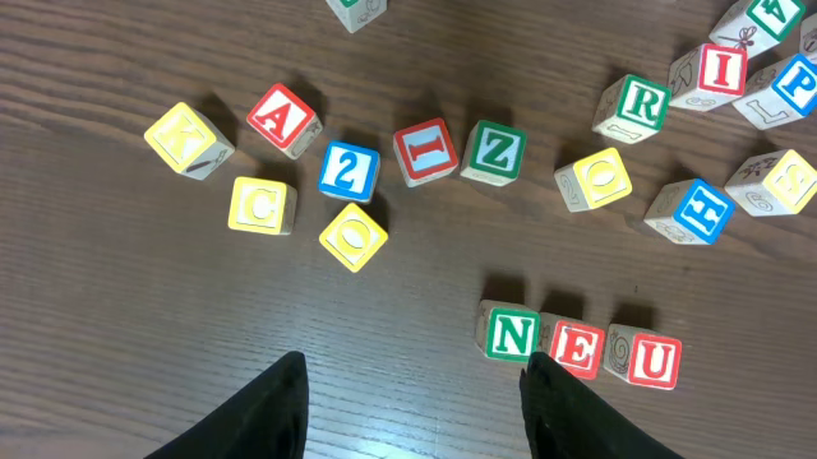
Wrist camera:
If the arm was aimed at the wooden cube at (631, 114) but stopped at the wooden block at (282, 116), on which side of its target did it miss, left or right? -> Left
Facing the same way as the lens, would the wooden block at (282, 116) be off to your right or left? -> Left
To protect a centred gripper from the wooden cube at (631, 114), on which side should a bumper pad go, right or left? -> Right
